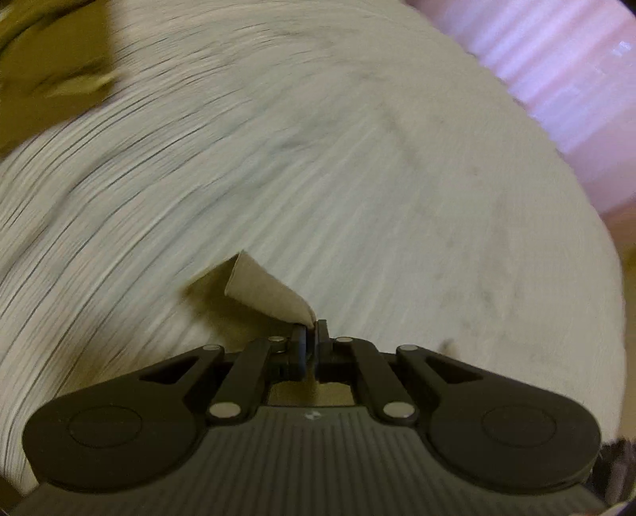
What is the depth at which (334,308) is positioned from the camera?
0.261 metres

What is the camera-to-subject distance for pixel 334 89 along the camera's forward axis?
36.3 cm

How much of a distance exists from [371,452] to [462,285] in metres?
0.348

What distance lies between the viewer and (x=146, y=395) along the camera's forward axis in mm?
61

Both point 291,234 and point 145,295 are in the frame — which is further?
point 291,234

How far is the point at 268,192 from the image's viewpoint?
0.269 metres

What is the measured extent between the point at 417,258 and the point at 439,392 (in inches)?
10.86

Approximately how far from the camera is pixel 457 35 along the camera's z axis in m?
0.924

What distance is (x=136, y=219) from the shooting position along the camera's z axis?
207mm

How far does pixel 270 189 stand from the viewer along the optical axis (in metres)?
0.272

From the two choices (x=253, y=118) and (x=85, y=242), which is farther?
(x=253, y=118)

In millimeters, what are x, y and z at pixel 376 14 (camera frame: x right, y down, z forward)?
(159, -647, 564)

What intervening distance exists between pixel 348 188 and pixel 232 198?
5.02 inches

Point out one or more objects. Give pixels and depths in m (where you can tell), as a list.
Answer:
- tan garment (266, 287)
- striped bed (357, 178): 0.324 m

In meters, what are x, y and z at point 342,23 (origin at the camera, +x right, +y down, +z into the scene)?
(0.054, -0.483, 0.458)

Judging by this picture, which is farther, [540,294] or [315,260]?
[540,294]

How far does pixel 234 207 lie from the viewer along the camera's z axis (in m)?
0.250

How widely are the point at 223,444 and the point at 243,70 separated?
0.378 m
